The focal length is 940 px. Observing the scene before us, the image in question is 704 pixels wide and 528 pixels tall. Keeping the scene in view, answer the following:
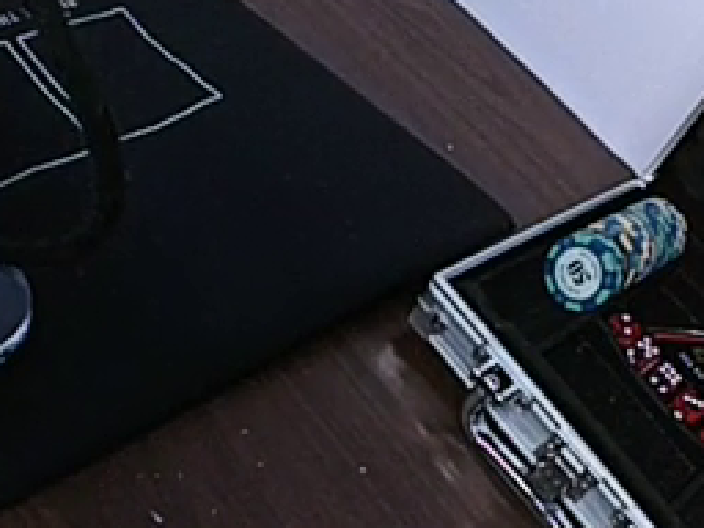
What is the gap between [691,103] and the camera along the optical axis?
22.76 inches

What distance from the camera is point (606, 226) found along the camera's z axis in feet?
1.609

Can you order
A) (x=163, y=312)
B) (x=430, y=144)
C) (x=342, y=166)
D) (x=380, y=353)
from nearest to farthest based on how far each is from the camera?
(x=163, y=312) < (x=380, y=353) < (x=342, y=166) < (x=430, y=144)

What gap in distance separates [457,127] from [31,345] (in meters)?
0.309

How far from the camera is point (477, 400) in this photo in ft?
1.337

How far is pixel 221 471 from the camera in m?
0.364

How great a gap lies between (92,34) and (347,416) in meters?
0.261

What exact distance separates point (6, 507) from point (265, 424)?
11.5 cm

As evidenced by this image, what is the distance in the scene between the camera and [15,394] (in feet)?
1.123

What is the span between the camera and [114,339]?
374mm

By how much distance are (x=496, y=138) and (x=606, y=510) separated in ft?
0.884

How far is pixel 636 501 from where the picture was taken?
0.376 metres

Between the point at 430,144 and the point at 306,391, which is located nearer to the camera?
the point at 306,391

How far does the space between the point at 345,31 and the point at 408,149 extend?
0.125 meters

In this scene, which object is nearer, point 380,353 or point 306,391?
point 306,391

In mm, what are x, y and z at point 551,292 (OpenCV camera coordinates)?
(101, 14, 468)

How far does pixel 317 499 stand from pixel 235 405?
0.052 metres

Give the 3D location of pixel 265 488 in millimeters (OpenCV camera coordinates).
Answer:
(-35, 90, 367)

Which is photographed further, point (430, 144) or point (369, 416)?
point (430, 144)

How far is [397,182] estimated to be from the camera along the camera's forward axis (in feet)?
1.612

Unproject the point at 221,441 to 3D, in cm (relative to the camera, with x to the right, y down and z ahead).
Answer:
(-5.3, 7.2, 37.2)

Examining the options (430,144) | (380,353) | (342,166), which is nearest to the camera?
(380,353)

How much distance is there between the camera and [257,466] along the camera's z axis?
0.371 m
